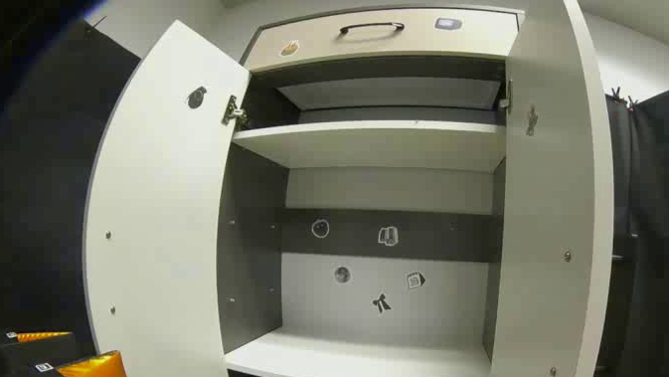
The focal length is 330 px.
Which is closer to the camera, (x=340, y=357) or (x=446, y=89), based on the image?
(x=340, y=357)

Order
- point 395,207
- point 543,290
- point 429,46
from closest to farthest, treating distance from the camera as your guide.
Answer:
point 543,290
point 429,46
point 395,207

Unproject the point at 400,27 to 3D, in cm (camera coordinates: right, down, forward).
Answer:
(8.6, -34.5, 51.8)

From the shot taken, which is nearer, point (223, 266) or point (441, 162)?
point (223, 266)

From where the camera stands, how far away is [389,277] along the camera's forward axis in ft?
2.291

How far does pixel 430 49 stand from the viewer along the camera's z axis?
0.487 metres

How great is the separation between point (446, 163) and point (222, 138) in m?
0.452

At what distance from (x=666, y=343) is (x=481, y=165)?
891 millimetres

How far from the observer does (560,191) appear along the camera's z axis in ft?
0.688

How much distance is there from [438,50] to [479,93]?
7.56 inches

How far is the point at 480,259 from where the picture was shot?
25.08 inches

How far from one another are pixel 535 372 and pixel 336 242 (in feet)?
1.954

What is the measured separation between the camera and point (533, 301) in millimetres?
232

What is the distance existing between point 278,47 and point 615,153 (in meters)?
1.276

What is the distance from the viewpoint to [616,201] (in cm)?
86.6

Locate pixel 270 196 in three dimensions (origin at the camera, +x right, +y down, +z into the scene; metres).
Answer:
(-0.151, 0.015, 0.746)

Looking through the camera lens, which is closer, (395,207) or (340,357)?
(340,357)

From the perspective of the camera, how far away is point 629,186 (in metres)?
0.865

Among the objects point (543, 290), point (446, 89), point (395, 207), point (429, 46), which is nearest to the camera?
point (543, 290)

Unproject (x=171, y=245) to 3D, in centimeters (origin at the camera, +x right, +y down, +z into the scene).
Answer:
(-24.8, 7.3, 42.3)

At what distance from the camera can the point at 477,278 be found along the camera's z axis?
62.9 centimetres

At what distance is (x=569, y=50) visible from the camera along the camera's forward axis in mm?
195

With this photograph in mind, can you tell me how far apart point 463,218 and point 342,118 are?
0.418 m
